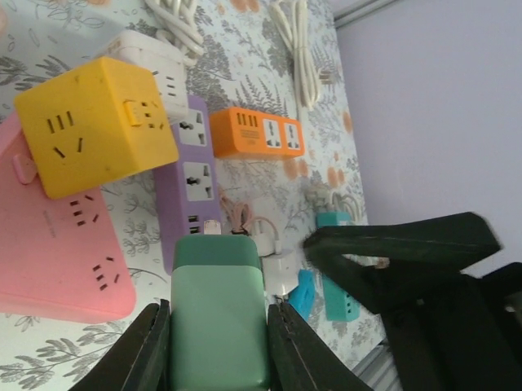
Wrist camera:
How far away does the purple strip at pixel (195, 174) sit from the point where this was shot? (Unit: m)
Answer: Maybe 0.307 metres.
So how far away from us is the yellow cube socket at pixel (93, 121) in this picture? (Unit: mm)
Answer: It's roughly 174 millimetres from the lens.
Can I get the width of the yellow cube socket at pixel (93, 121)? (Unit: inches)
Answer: Around 3.1 inches, I'd say.
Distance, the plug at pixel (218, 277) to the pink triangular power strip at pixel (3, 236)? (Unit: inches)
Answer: Around 4.7 inches, point to point.
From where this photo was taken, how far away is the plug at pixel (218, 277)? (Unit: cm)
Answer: 10.0 centimetres or so.
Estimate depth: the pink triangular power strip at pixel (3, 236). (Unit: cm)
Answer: Somewhere near 16.6 centimetres.
